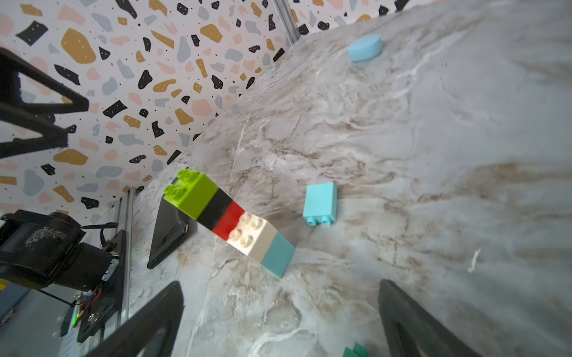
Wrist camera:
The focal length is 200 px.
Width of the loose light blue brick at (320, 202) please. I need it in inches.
roughly 1.3 in
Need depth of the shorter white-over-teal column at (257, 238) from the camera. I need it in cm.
roughly 17.1 cm
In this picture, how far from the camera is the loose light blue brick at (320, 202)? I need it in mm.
roughly 213 mm
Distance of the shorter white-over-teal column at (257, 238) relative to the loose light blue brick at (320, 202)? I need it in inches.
roughly 3.1 in
